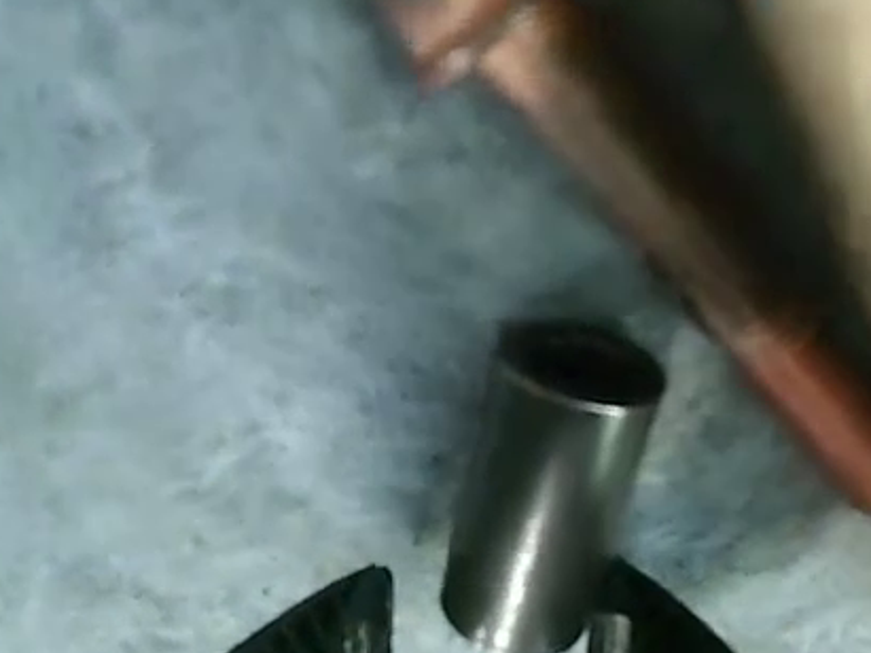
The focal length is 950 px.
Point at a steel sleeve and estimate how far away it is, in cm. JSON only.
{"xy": [552, 480], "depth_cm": 9.3}
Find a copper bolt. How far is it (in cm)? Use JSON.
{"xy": [677, 270], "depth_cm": 8.8}
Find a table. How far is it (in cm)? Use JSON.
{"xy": [41, 331], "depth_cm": 11.0}
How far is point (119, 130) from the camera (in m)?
0.096
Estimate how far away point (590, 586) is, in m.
0.103
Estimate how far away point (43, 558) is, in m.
0.127
